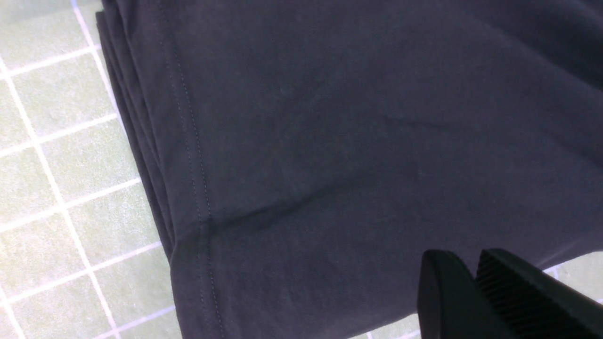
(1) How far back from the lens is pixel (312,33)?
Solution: Roughly 10.1 inches.
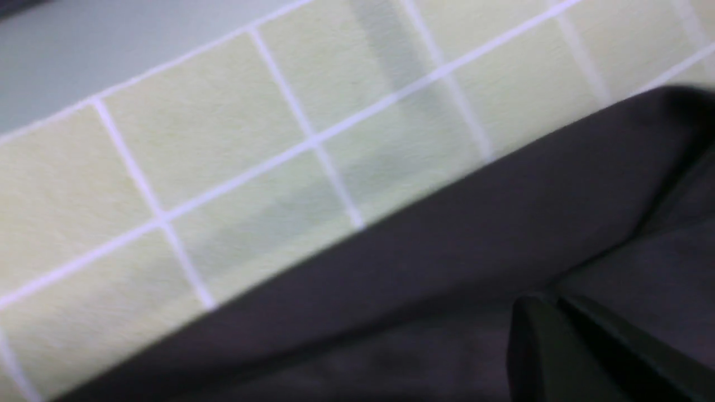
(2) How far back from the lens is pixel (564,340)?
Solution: Roughly 3.8 inches.
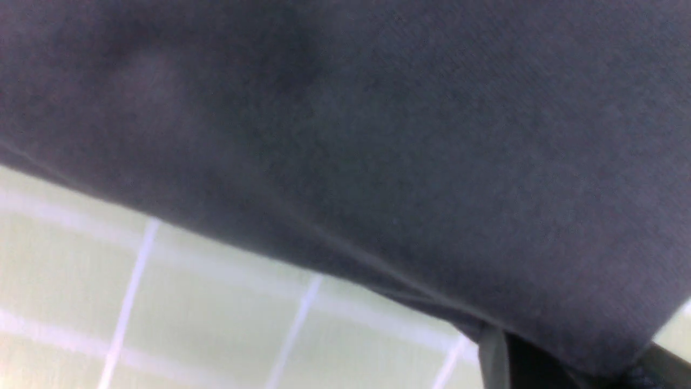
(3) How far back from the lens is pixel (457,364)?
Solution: Roughly 5.6 inches.
